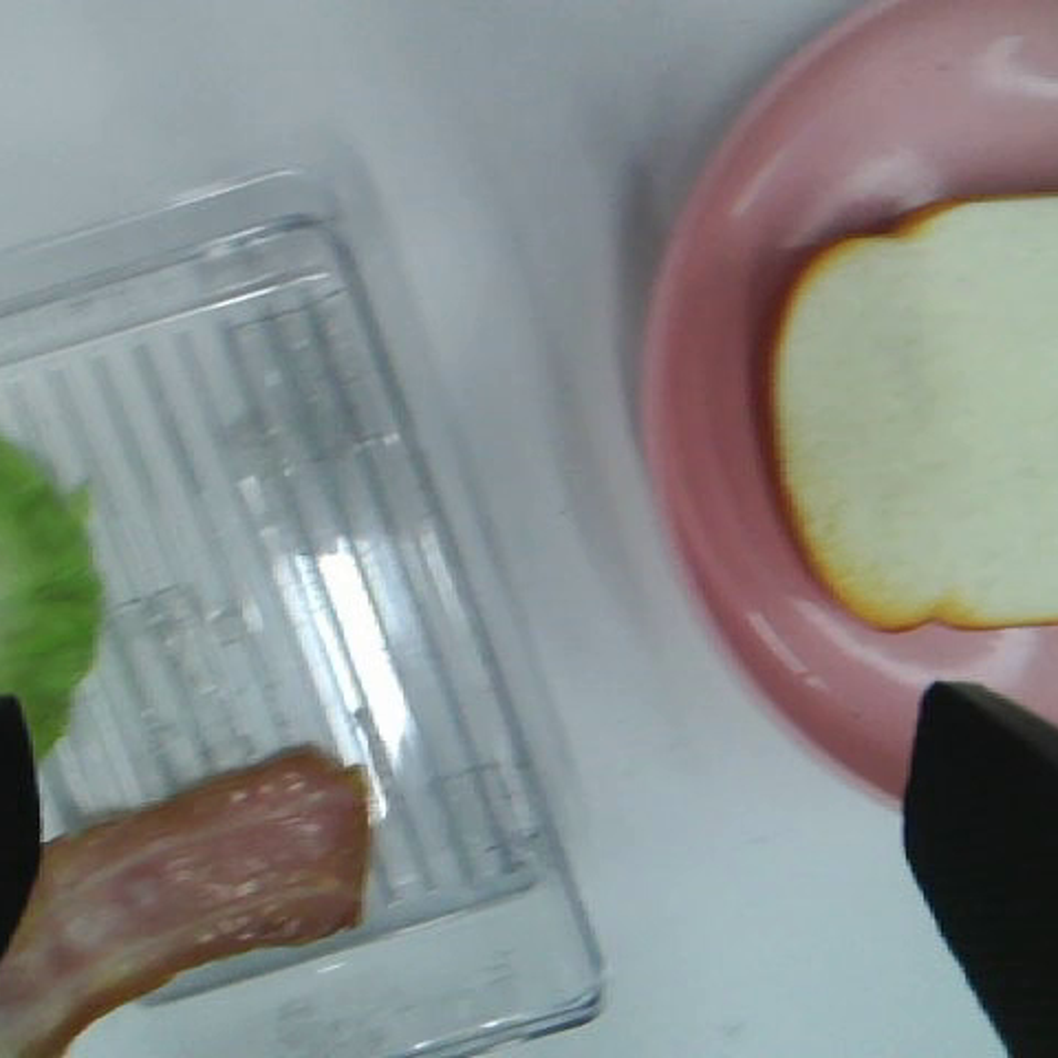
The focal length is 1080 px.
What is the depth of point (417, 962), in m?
0.29
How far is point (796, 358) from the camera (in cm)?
25.1
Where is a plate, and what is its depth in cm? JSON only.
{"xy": [924, 100], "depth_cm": 26.5}
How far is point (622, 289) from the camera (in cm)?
27.4
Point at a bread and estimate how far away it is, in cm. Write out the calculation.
Pixel: (977, 364)
Edge pixels: (976, 201), (976, 627)
Apparent span = 627 - 201 = 426 px
Real span: about 9.9 cm
Distance from the camera = focal length * real span / apparent span = 1080 * 9.9 / 426 = 25.1 cm
